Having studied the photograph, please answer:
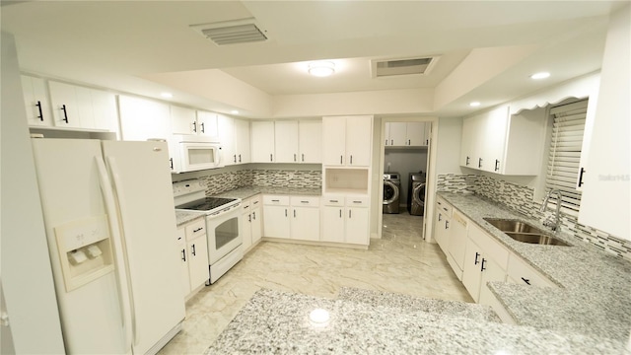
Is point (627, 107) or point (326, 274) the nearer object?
point (627, 107)

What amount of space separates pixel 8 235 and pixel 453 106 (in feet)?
12.1

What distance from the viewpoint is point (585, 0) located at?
822 millimetres

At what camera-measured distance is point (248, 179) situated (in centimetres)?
448

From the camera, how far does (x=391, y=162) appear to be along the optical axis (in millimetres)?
6176

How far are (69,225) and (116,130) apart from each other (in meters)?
1.19

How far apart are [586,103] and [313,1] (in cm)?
245

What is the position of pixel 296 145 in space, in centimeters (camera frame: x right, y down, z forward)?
(-33, -55, 400)

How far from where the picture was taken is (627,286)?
126 cm

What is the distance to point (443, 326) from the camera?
79 centimetres

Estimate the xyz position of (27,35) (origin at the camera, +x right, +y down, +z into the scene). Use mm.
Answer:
(-1401, -692, 1136)

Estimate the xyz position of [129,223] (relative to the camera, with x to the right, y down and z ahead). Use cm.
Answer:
(-123, 30, 155)

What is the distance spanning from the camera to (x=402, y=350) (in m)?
0.69

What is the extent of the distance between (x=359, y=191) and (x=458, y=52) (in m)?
2.35

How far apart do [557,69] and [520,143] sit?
3.65 ft

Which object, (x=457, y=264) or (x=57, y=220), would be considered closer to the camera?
(x=57, y=220)

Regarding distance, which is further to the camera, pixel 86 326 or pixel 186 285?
pixel 186 285

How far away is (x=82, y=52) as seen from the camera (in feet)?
4.48

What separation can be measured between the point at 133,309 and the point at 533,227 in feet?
10.9

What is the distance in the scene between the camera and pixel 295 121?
397 centimetres

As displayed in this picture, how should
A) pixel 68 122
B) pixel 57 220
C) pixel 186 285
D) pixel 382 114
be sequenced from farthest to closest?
1. pixel 382 114
2. pixel 186 285
3. pixel 68 122
4. pixel 57 220

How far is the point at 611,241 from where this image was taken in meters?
1.62

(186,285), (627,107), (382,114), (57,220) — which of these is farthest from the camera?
(382,114)
